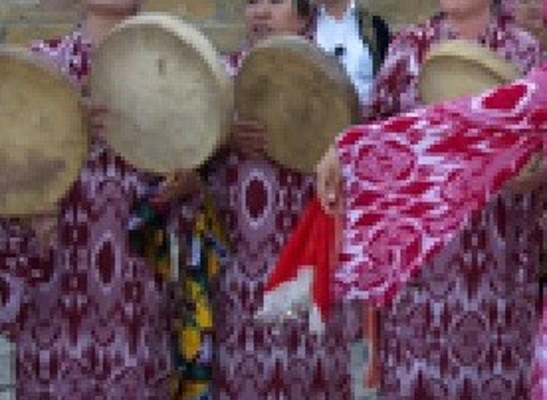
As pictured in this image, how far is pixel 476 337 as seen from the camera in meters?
4.27

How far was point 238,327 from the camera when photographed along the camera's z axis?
462 cm

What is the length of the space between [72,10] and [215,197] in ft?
23.2

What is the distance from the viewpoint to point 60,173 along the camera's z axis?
381 centimetres

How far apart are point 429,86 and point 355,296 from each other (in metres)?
0.99

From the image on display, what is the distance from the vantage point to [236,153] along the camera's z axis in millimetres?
4591

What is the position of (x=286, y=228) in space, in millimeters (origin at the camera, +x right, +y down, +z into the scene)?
(47, 104, 4565)

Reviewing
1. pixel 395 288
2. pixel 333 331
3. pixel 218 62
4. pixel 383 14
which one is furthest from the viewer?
pixel 383 14

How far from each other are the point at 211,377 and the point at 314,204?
1.32 metres

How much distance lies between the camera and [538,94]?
10.3 ft

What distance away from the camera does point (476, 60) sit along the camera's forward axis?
383 centimetres

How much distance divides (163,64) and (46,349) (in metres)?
1.01

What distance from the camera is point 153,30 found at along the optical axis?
13.0ft

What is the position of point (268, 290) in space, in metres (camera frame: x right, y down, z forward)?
(-0.01, 0.25, 3.44)

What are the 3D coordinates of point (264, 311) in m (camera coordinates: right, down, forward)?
(-0.02, 0.30, 3.40)

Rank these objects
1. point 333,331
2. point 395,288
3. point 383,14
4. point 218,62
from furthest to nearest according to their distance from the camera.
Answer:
1. point 383,14
2. point 333,331
3. point 218,62
4. point 395,288

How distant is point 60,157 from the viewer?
3809 mm

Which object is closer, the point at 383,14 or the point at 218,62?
the point at 218,62

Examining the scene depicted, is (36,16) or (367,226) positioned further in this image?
(36,16)

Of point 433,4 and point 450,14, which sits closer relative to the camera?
point 450,14

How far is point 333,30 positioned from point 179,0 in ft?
13.0

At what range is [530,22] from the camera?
21.2ft

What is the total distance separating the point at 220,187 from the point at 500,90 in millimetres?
1709
